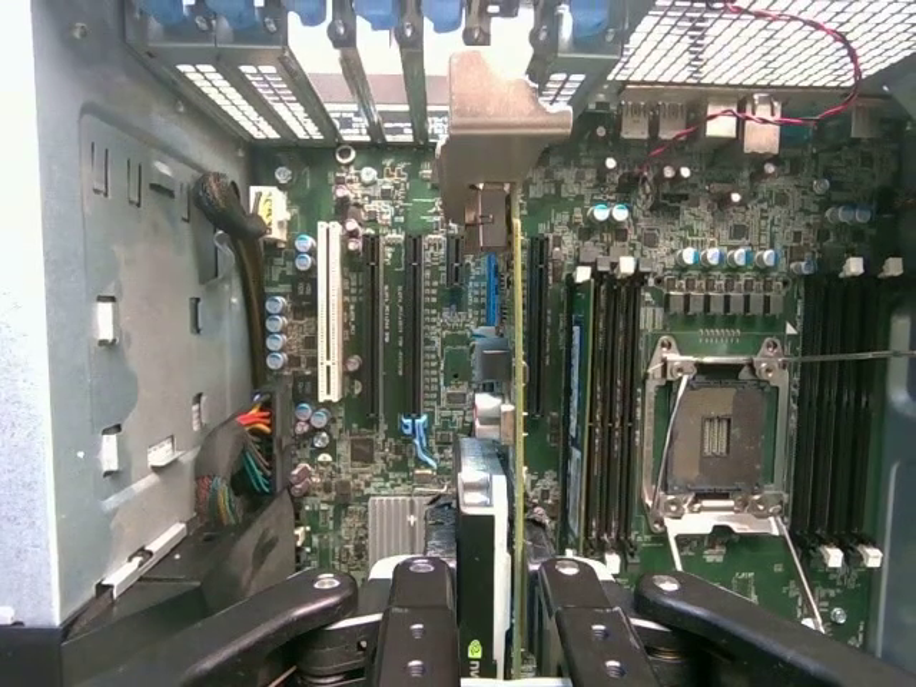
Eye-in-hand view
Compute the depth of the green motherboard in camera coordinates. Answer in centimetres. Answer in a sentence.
The depth of the green motherboard is 27.5 centimetres.
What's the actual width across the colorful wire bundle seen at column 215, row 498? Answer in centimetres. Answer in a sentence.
The true width of the colorful wire bundle seen at column 215, row 498 is 1.5 centimetres.
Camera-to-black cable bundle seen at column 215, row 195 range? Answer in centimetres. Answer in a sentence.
The camera is separated from the black cable bundle seen at column 215, row 195 by 21.2 centimetres.
